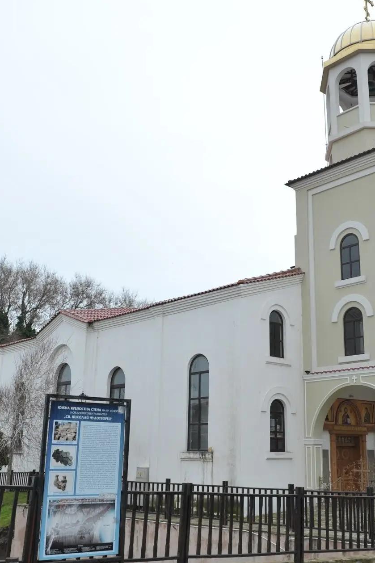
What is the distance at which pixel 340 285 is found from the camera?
19.4 m

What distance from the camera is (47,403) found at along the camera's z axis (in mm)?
6697

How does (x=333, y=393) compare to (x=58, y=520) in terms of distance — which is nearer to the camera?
(x=58, y=520)

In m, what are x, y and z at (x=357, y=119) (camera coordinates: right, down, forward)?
(5.88, -5.61, 21.11)

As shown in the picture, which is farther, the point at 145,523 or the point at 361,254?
the point at 361,254

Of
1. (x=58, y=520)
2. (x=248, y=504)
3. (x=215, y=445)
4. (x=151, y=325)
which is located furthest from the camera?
(x=151, y=325)

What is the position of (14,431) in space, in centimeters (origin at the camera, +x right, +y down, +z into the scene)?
(-667, 584, 2495)

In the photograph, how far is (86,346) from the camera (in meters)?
24.6

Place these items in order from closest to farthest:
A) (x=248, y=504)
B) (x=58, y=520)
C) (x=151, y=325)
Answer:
(x=58, y=520) < (x=248, y=504) < (x=151, y=325)

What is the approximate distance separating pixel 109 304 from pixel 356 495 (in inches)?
1558

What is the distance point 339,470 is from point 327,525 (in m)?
11.5

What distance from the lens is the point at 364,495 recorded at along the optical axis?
393 inches

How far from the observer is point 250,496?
28.6 feet

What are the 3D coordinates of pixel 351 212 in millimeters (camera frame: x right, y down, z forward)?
(5279, -2236, 19749)

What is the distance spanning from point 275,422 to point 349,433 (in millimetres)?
3202

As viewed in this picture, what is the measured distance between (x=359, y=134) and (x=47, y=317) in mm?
29240

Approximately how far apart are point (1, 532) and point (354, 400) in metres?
11.9

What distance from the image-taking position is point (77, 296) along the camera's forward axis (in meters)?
46.3

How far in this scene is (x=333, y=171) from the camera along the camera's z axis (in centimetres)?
2033

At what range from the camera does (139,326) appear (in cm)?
2255

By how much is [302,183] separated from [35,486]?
16802 mm

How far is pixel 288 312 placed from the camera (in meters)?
19.7

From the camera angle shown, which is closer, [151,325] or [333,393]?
[333,393]
